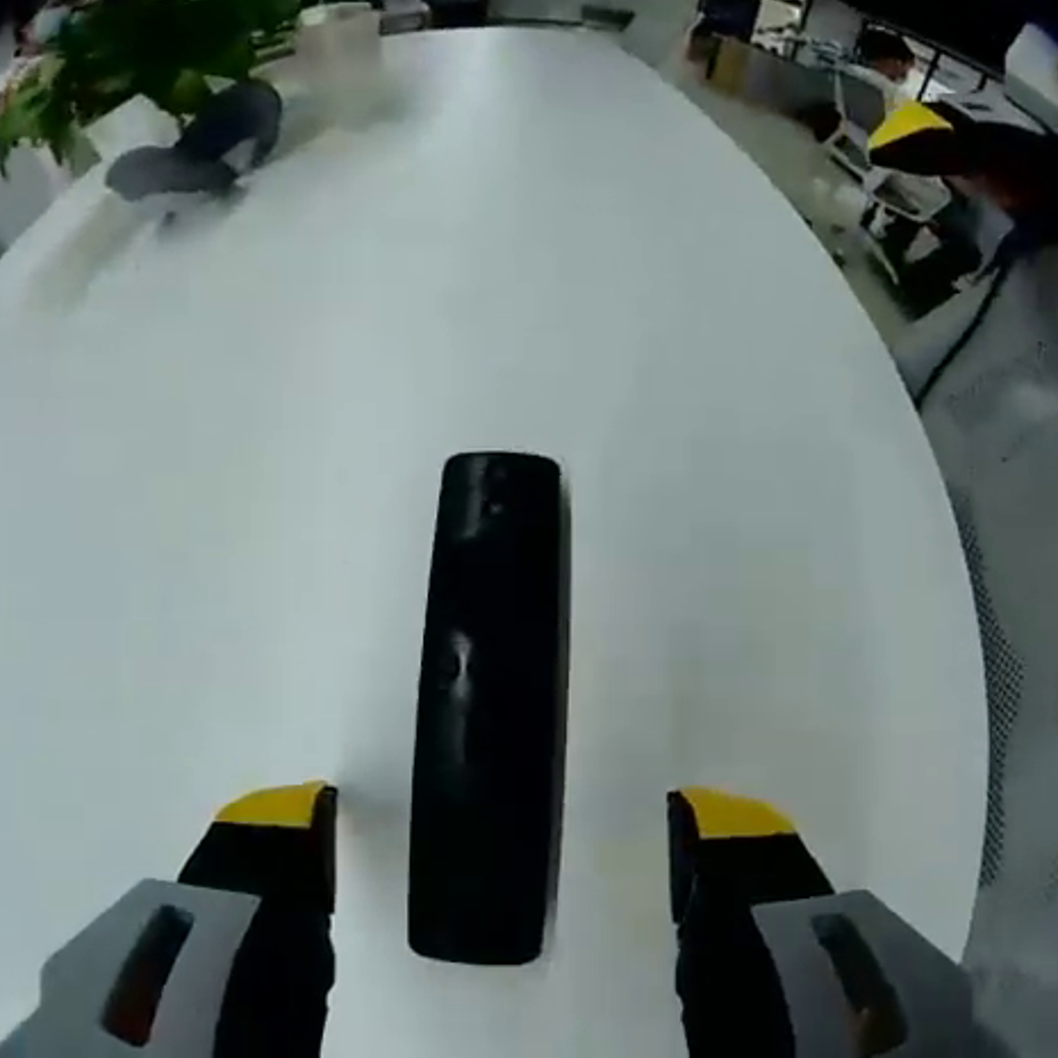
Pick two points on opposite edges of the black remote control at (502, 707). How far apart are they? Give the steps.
Actual span ≈ 3.9 cm
Edge pixels: (420, 704), (565, 711)
Span in pixels = √((565 − 420)² + (711 − 704)²) = 145 px
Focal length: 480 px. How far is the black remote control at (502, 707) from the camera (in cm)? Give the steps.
Distance = focal length × actual span ÷ span in pixels = 480 × 3.9 ÷ 145 = 12.9 cm
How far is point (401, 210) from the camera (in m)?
0.225
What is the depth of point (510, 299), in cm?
19.4
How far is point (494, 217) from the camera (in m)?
0.221
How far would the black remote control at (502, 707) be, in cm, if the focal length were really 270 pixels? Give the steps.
Distance = focal length × actual span ÷ span in pixels = 270 × 3.9 ÷ 145 = 7.3 cm
